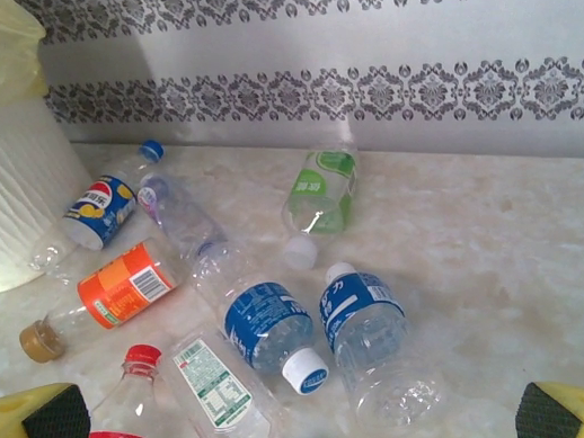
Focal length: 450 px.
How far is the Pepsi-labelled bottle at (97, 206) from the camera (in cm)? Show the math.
Actual size: about 5.6 cm
Opposite edges: (84, 195), (120, 227)
Size in the image = sqrt((120 - 84)^2 + (227 - 195)^2) = 48 px
Distance from the camera = focal length * actual size / size in the image = 450 * 5.6 / 48 = 52.5 cm
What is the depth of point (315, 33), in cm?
49.6
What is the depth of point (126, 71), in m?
0.630
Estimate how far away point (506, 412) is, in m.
0.319
